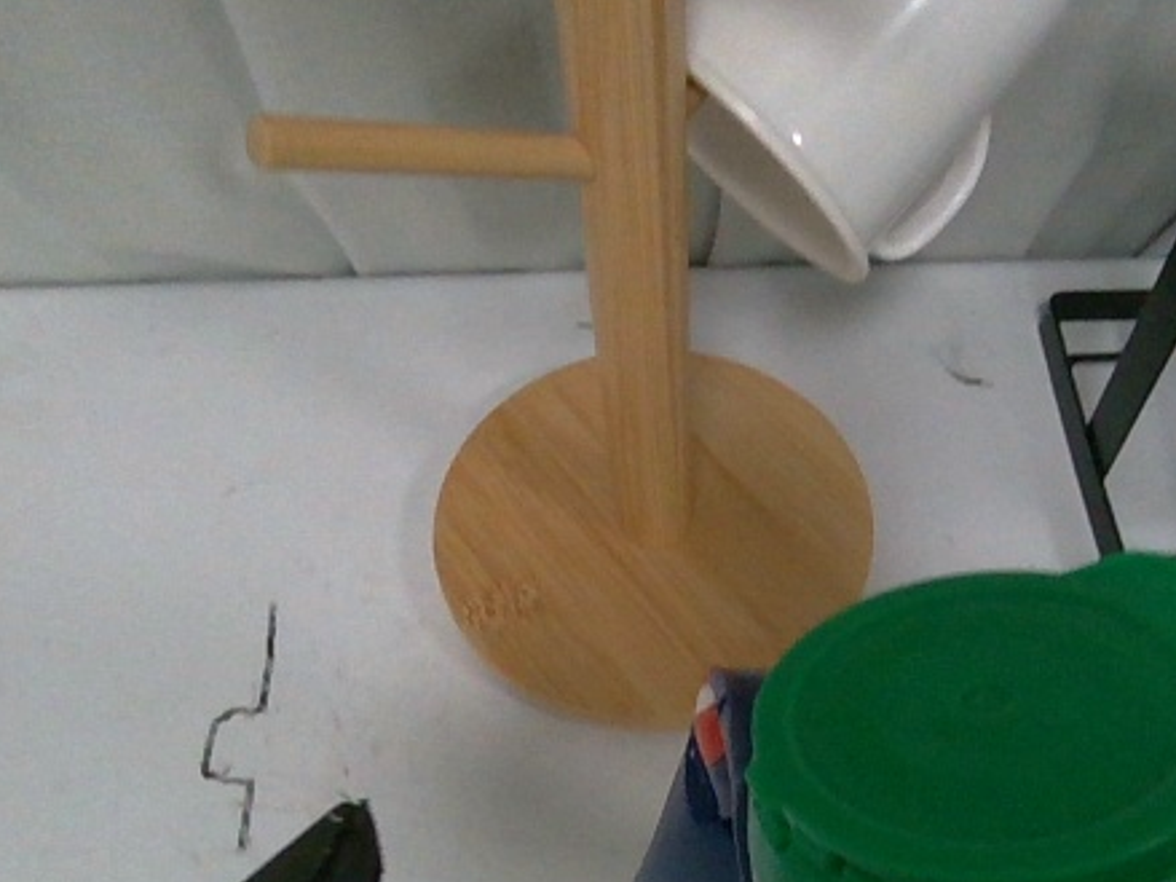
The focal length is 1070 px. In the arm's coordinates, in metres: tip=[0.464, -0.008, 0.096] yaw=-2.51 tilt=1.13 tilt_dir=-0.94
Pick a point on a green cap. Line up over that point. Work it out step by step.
Green cap: pixel (1000, 757)
Spot straight below the gripper: (768, 812)
Gap right in the picture: about 0.010 m
Gap up in the picture: about -0.013 m (measured parallel to the ground, though from here the point appears above the landing spot)
Picture right, in the arm's axes = (cos(yaw), sin(yaw)) = (cos(-2.51), sin(-2.51)) = (-0.807, -0.590)
Picture up, in the arm's axes = (-sin(yaw), cos(yaw)) = (0.590, -0.807)
Move = gap right * picture right + gap up * picture up = 0.010 * (-0.807, -0.590) + (-0.013) * (0.590, -0.807) = (-0.016, 0.005) m
Target = tip + move = (0.464, -0.008) + (-0.016, 0.005) = (0.448, -0.003) m
Length of the move = sqrt((-0.016)^2 + 0.005^2) = 0.017 m
Lined up before moving (within 0.02 m)? 0.017 < 0.02, so yes
